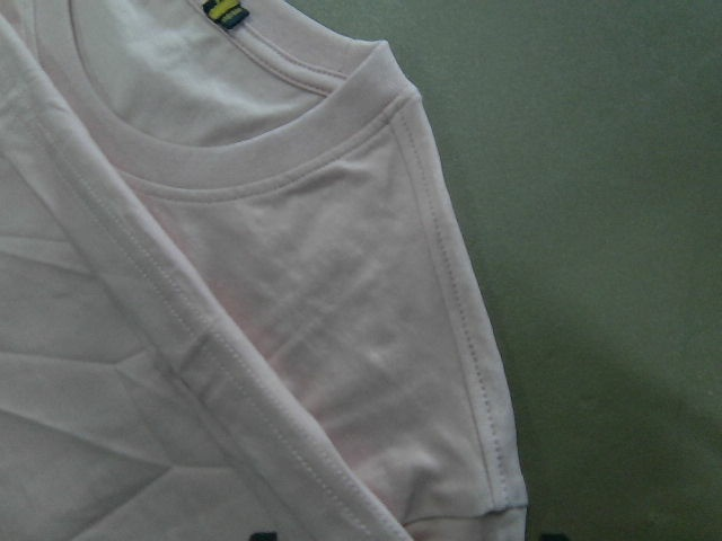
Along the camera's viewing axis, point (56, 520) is 7.0 in out.
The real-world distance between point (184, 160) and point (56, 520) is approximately 5.2 in.
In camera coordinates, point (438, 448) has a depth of 6.2 in.
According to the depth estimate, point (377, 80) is 7.1 in from the camera.
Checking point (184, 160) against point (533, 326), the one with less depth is point (533, 326).
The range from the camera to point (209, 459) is 6.7 in.
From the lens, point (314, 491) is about 6.4 in away.
